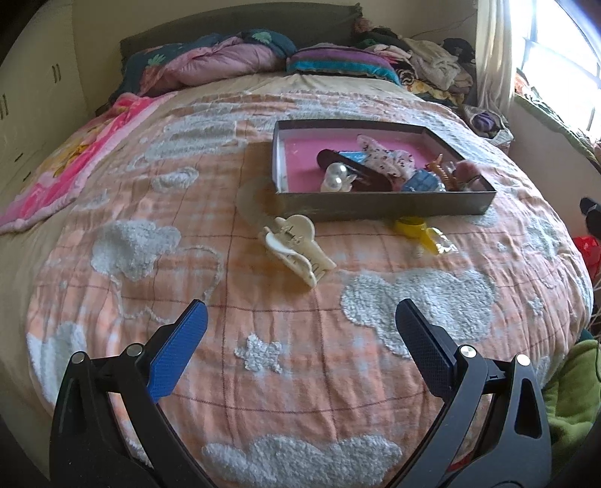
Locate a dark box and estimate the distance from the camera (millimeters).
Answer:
(383, 207), 233 millimeters

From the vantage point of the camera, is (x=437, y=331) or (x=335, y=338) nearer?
(x=437, y=331)

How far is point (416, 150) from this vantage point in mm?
373

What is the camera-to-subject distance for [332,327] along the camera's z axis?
0.170 m

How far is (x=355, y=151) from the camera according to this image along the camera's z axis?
13.92 inches

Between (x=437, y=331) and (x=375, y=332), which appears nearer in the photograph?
(x=437, y=331)

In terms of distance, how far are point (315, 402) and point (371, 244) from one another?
0.155 metres

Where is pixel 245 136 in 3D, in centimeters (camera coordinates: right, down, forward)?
(-10.3, -19.2, 39.4)

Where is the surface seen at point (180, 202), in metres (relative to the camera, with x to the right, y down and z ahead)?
(-0.153, -0.046, 0.266)

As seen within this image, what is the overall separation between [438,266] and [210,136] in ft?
1.448

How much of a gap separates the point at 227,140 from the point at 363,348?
0.393 m

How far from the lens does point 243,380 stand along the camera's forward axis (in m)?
0.142

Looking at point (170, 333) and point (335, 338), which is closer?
point (170, 333)

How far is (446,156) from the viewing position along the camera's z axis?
336mm

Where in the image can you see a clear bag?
(423, 231)

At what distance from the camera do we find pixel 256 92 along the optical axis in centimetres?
67.5

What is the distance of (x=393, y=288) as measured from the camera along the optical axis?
19.3 cm

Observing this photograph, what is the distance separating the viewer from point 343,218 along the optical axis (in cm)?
24.2

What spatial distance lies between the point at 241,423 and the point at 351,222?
0.216 metres
